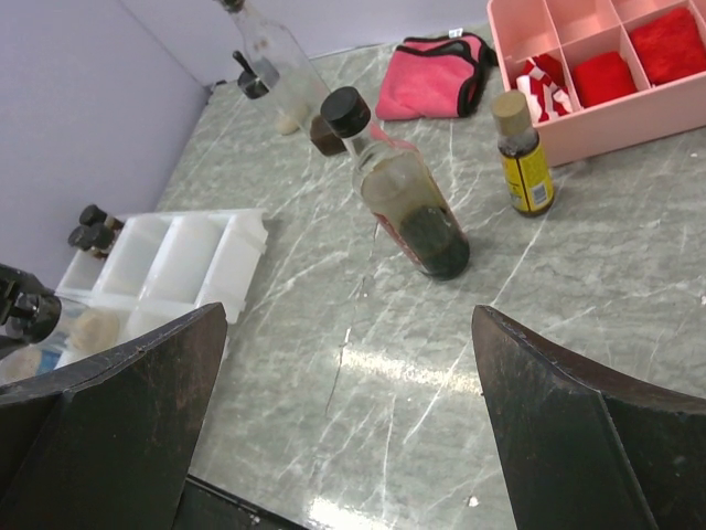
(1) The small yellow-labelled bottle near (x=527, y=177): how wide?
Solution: 3.6 centimeters.
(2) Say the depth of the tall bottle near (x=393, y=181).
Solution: 35.0 centimeters.
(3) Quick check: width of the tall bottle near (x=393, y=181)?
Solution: 5.8 centimeters.
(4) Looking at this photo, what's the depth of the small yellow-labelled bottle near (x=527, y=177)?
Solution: 41.4 centimeters.
